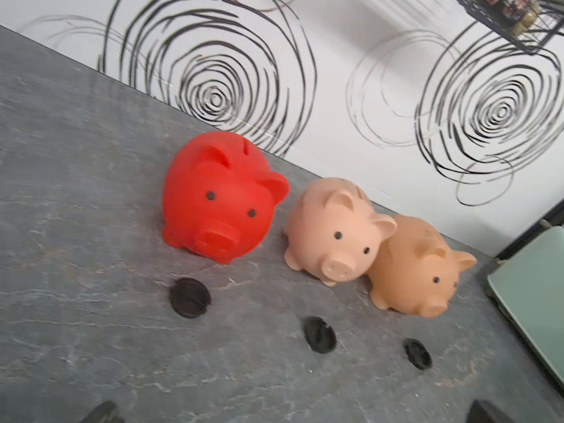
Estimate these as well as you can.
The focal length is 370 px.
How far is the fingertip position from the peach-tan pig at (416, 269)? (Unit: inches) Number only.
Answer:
13.9
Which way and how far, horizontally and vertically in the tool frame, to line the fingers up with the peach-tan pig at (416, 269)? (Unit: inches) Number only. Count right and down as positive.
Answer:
5.5, 6.5
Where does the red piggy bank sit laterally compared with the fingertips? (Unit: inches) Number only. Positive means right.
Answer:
-2.2
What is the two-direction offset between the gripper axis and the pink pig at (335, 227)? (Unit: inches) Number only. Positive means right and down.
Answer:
1.7, 4.1
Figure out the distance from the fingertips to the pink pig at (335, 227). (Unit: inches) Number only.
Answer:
11.1
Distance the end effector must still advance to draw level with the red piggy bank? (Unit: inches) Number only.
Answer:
8.2
